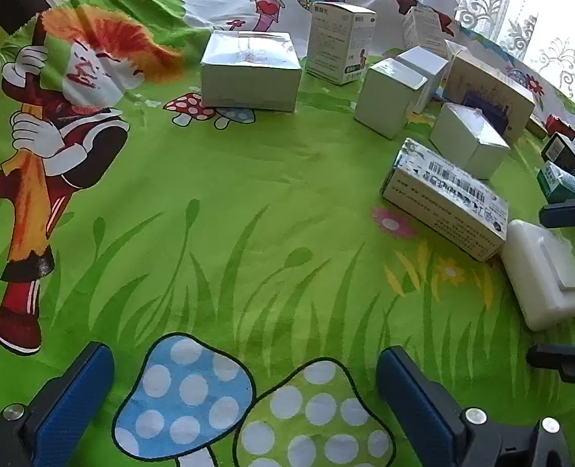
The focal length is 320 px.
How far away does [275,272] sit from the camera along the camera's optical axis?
13.2cm

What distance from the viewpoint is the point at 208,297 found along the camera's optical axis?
0.396 ft

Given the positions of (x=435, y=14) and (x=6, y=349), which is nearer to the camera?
(x=6, y=349)

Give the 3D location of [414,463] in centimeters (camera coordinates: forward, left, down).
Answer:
(9.0, -5.3, 8.6)

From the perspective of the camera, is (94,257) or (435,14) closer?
(94,257)

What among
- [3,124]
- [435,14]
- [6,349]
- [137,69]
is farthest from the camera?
[435,14]

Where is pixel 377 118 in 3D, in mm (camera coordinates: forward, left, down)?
(203, -64, -79)

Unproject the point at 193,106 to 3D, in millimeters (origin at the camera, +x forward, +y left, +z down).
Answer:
(198, 62, -88)

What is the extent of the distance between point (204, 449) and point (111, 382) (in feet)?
0.14

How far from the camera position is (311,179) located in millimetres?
170

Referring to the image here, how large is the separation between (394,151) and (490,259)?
0.09 metres

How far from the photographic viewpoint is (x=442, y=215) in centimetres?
15.1

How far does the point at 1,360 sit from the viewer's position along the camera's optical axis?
8.2cm

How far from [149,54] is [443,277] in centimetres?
25.5

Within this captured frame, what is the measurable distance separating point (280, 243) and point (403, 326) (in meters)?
0.07

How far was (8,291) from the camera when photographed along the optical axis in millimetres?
100

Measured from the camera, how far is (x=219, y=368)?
105 mm

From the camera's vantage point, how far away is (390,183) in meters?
0.16

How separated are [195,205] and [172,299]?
0.05 m

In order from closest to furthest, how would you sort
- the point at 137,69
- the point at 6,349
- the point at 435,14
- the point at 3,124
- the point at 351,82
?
the point at 6,349 → the point at 3,124 → the point at 137,69 → the point at 351,82 → the point at 435,14

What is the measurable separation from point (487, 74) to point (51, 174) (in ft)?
1.22

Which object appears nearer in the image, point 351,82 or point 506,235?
point 506,235

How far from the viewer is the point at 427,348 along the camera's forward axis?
121 mm
